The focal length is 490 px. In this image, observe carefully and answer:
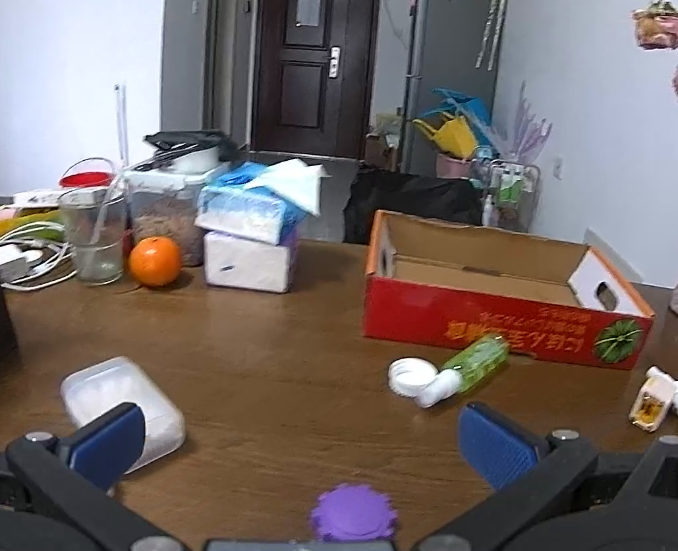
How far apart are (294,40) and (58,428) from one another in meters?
4.822

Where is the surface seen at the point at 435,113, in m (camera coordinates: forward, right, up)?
(2.840, 0.590, 0.976)

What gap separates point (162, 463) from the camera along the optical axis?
33.0 centimetres

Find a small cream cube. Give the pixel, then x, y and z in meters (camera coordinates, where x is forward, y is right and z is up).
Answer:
(651,406), at (0.404, 0.311, -0.127)

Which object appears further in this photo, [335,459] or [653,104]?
[653,104]

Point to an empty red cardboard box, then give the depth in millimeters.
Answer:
[498, 318], 494 millimeters

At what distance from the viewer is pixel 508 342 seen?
1.610 ft

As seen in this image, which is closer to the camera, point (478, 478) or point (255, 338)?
point (478, 478)

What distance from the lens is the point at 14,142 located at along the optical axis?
2.690 meters

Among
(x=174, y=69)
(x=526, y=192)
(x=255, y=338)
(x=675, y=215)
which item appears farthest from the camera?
(x=174, y=69)

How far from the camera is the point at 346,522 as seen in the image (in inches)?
11.14

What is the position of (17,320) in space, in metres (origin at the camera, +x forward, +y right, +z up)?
(0.469, -0.360, -0.050)

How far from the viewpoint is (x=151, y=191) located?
59.1cm

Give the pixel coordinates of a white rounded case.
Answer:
(120, 395)

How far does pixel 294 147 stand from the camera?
492.5cm

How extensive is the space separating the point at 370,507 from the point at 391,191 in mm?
1502

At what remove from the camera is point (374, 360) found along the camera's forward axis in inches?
19.14

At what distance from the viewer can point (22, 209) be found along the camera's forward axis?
0.637m

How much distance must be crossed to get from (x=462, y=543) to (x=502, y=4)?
3352 millimetres

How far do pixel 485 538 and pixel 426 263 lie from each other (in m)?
0.669

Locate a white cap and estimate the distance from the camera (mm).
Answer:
(441, 388), 417 mm

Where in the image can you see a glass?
[93,242]
